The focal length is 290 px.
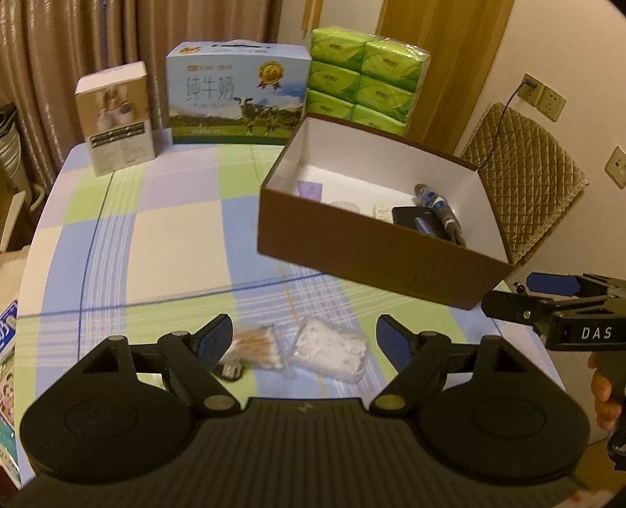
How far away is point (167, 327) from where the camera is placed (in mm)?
318

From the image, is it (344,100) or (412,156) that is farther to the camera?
(344,100)

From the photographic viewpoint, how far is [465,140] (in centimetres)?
93.1

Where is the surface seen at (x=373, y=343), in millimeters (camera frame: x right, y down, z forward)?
(86, 119, 350)

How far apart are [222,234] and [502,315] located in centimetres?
37.3

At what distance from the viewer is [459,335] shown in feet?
1.21

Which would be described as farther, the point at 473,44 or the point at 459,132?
the point at 459,132

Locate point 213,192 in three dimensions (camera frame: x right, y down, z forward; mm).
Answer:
(-158, -98, 478)

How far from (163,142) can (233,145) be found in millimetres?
160

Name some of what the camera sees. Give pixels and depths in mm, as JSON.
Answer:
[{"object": "open brown box", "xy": [376, 254], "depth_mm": 354}, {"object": "small white carton", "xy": [117, 117], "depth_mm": 401}, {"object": "blue milk case", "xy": [239, 101], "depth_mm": 507}]

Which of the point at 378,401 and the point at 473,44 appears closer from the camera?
the point at 378,401

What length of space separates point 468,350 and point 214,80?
563mm

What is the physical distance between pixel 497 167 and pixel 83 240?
1.09 m

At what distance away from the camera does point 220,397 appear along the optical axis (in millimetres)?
62

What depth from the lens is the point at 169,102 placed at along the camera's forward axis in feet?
1.57

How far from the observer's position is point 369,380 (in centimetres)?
31.6

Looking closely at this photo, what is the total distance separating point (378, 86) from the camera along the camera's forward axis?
0.57 m

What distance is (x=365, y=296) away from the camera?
0.40m
